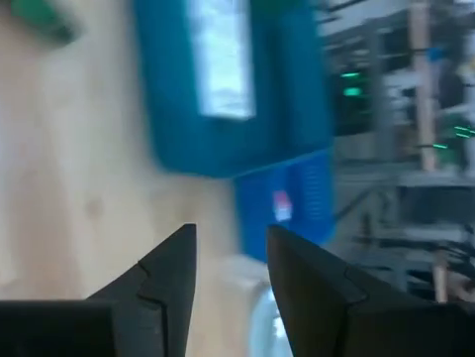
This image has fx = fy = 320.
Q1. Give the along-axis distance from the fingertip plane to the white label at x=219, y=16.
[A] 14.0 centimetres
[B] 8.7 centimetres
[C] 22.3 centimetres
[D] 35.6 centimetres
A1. C

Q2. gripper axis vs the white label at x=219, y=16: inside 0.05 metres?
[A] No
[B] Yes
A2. A

